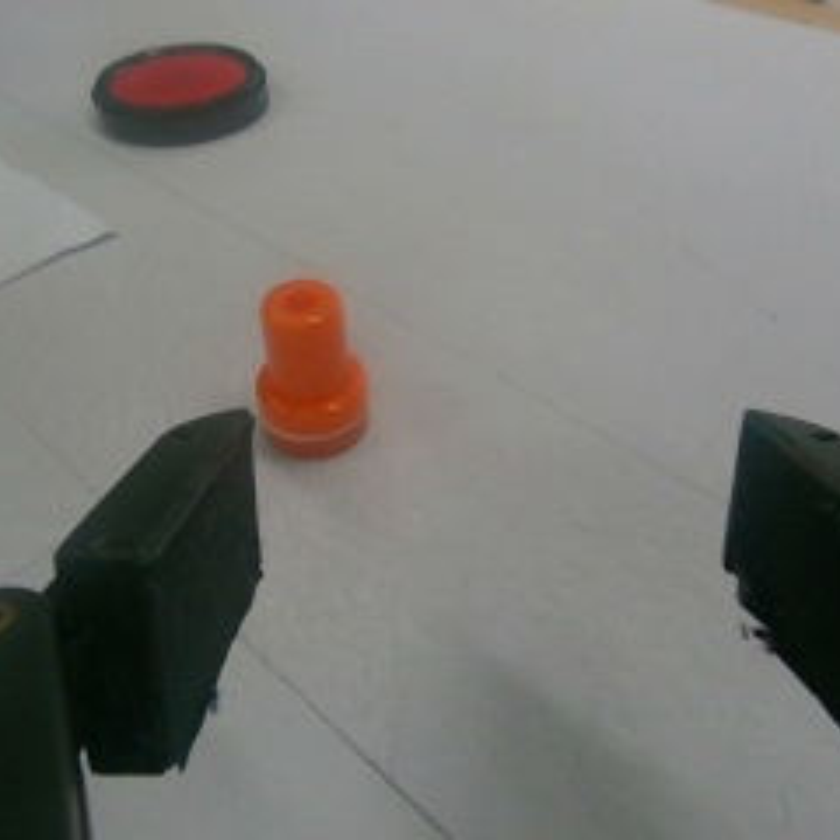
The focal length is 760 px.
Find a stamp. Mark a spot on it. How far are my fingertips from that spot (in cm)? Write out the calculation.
Where the fingertips would meet: at (485, 463), depth: about 11.2 cm
Stamp: at (309, 369), depth: about 16.9 cm
Forward = object depth - fingertip depth = 16.9 - 11.2 = 5.7 cm
Right of the fingertips: about -3.5 cm
Down from the fingertips: about -1.8 cm
Distance = sqrt(forward^2 + right^2 + down^2) = sqrt(5.7^2 + (-3.5)^2 + (-1.8)^2) = 6.9 cm
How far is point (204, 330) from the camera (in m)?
0.216
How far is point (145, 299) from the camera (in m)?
0.226
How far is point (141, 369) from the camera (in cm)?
20.5
